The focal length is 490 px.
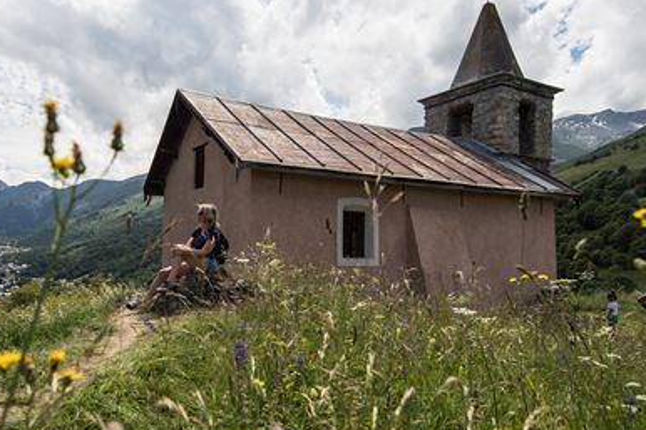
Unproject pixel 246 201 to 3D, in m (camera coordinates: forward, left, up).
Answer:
(10.45, 1.70, 0.30)

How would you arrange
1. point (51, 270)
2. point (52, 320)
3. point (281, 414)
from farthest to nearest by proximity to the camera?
point (52, 320) > point (281, 414) > point (51, 270)

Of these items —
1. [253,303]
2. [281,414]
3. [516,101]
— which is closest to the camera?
[281,414]

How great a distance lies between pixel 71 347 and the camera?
4957mm

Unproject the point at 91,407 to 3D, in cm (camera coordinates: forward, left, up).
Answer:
(329, 164, -136)

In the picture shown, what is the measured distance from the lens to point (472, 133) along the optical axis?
63.4 ft

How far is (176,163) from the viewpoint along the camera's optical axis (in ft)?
45.8

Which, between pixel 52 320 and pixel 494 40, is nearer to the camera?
pixel 52 320

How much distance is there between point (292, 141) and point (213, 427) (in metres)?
10.1

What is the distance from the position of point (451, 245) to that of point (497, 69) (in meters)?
9.20

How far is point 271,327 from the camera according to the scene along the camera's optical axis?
340 cm

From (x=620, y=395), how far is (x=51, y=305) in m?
7.40

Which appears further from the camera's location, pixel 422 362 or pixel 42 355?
pixel 42 355

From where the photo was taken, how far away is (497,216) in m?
14.8

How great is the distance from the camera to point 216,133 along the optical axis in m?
10.7

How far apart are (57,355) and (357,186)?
10.7 metres

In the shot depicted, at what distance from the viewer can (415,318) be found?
3.84 meters

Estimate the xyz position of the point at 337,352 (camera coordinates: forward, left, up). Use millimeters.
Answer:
(3152, -66, -853)

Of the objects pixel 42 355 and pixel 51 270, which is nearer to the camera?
pixel 51 270

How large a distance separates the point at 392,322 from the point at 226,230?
7.92m

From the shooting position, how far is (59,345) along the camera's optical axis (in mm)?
5346

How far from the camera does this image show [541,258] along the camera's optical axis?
1614 cm

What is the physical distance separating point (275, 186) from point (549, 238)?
391 inches
